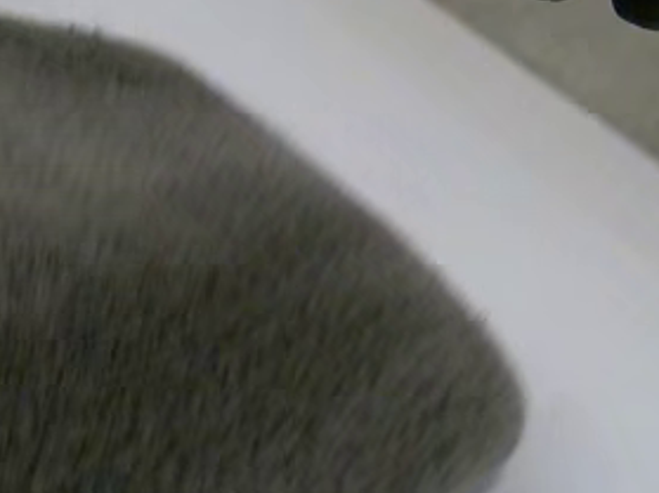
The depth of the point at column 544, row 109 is 0.645 m.
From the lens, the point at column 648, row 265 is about 0.502 m away.
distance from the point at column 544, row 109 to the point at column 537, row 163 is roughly 0.102 m
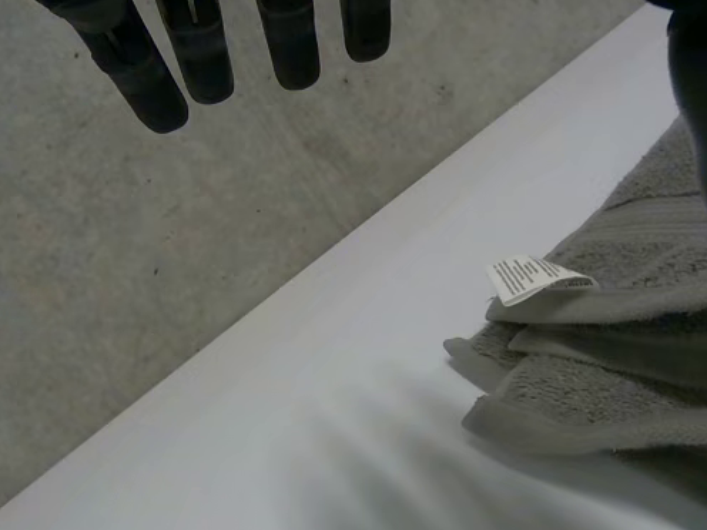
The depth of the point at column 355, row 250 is 0.625 m.
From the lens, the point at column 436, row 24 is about 0.722 m away.
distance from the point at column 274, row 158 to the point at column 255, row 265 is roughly 0.127 m
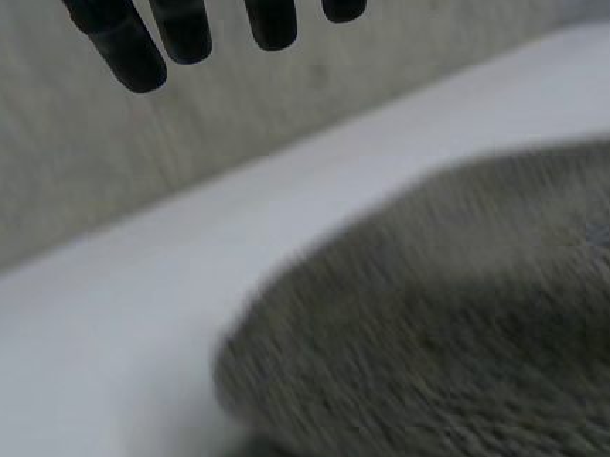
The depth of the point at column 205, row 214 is 0.542 m.
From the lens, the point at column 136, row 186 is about 0.624 m away.
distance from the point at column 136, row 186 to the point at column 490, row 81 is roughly 0.456 m
